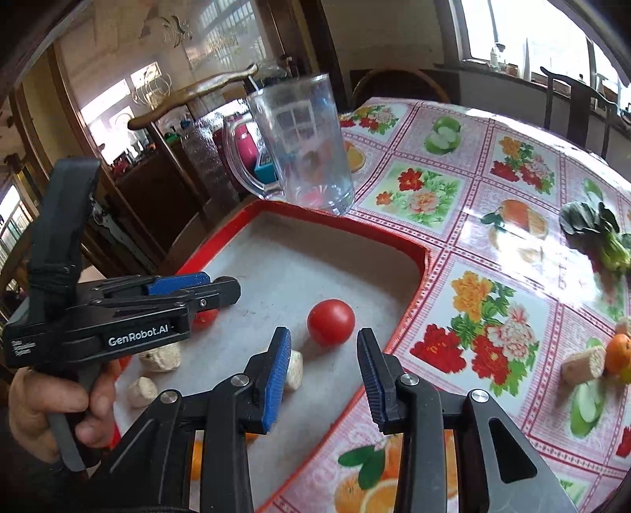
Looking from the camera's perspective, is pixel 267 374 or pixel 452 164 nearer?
pixel 267 374

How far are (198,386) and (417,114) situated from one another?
446mm

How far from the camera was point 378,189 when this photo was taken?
0.28 meters

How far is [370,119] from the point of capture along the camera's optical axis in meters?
0.32

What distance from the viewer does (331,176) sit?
23.4 cm

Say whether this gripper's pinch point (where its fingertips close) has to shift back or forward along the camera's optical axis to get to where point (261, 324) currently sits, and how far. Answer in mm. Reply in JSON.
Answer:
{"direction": "forward", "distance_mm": 66}

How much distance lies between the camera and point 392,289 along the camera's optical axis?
7.30 inches

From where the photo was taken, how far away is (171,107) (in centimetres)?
44.4

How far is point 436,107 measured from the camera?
293 mm

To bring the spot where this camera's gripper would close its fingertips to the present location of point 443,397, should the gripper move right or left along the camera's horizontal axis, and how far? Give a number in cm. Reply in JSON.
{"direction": "right", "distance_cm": 4.3}

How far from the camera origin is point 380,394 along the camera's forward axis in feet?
0.25

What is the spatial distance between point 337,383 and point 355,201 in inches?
7.90

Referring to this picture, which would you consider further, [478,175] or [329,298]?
[478,175]

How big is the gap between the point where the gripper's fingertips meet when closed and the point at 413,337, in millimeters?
72

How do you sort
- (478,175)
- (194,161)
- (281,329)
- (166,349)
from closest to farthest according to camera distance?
(281,329)
(166,349)
(478,175)
(194,161)

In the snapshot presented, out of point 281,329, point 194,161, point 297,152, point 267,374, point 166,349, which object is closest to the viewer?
point 267,374

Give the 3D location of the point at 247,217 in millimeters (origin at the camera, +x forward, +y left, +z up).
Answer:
(268, 85, 62)

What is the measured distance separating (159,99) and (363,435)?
2.559 feet

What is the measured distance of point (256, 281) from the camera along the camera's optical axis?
225 mm

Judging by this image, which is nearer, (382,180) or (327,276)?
(327,276)

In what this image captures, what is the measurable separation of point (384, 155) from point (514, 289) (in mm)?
237

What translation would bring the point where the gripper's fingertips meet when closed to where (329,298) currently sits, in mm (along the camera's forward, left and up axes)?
(66, -6, 15)

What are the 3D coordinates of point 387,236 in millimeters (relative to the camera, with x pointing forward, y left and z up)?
(188, -53, 28)

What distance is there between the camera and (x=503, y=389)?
0.12 m

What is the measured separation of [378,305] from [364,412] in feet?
0.26

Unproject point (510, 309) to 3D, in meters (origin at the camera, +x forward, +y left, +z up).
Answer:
(0.148, -0.149, -0.030)

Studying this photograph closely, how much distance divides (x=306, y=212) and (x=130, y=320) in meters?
0.18
